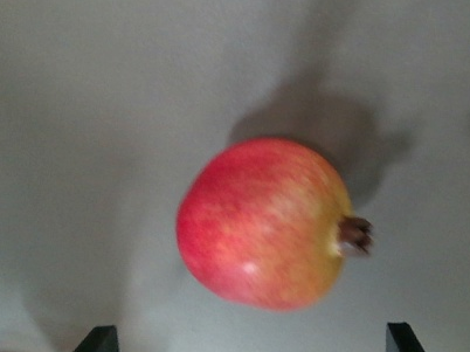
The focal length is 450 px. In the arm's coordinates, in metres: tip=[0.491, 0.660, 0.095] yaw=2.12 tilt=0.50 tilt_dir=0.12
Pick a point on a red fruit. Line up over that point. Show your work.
Red fruit: at (269, 225)
Going straight down, the gripper lands at: (265, 296)
Offset right in the picture ≈ 0.000 m
Offset up in the picture ≈ 0.029 m
Picture right, in the arm's axes = (cos(yaw), sin(yaw)) = (cos(2.12), sin(2.12)) = (-0.522, 0.853)
Picture up, in the arm's axes = (-sin(yaw), cos(yaw)) = (-0.853, -0.522)
Move = offset right · picture right + offset up · picture up = 0.000 · (-0.522, 0.853) + 0.029 · (-0.853, -0.522) = (-0.025, -0.015) m
Target = tip + move = (0.491, 0.660) + (-0.025, -0.015) = (0.466, 0.645) m
Length of the move = √((-0.025)² + (-0.015)²) = 0.029 m
Already lined up (within 0.02 m)? 0.029 ≥ 0.02, so no
